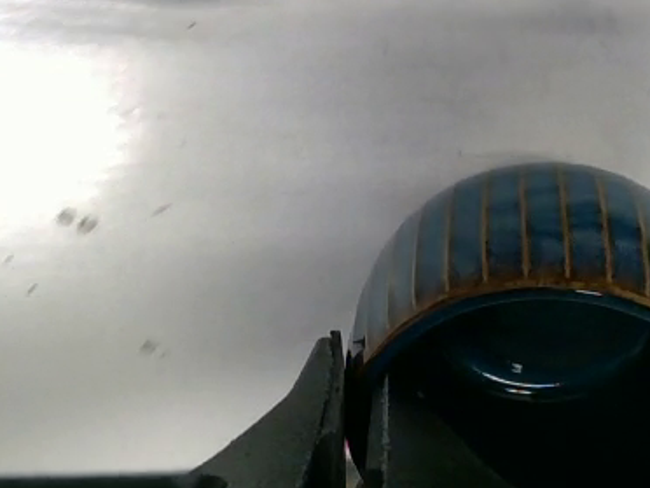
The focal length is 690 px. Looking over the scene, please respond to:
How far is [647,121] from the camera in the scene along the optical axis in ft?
0.63

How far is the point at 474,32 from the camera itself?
0.586ft

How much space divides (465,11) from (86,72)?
0.313ft

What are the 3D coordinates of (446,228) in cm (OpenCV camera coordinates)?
(2.2, -0.3, 12.4)

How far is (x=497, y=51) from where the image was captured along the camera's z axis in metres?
0.18

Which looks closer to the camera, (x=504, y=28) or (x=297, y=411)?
(x=297, y=411)

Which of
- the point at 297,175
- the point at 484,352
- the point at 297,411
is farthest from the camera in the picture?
the point at 297,175

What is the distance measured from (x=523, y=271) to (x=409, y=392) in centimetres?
2.7

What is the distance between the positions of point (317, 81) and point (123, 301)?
0.263ft

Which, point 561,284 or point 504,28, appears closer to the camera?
point 561,284

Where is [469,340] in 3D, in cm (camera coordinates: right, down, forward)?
(3.5, 2.3, 16.2)

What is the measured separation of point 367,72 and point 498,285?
90 millimetres

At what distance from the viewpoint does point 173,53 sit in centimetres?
17.2

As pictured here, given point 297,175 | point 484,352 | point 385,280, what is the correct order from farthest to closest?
point 297,175 > point 484,352 > point 385,280

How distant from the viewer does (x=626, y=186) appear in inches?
4.93

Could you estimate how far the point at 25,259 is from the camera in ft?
0.61

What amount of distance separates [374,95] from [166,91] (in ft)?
0.17

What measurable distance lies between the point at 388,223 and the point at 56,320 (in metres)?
0.10

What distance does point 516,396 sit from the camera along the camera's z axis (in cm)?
16.2

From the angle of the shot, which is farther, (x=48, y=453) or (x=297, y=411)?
(x=48, y=453)

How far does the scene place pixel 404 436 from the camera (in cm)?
8.9

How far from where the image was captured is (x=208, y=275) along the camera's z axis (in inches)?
7.65

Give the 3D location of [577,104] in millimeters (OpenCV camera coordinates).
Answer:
(71, -40, 189)
